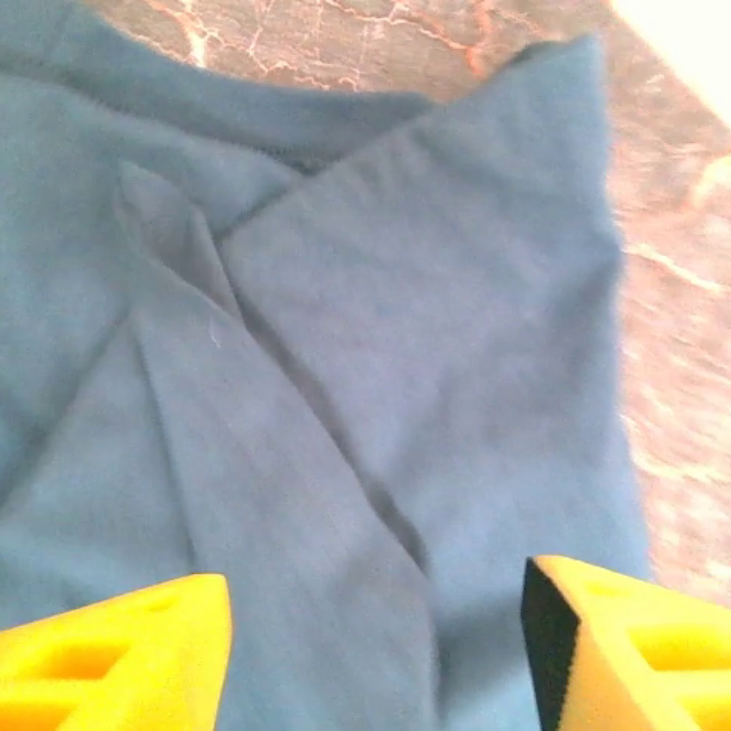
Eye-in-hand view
Can you see the shirt? yes
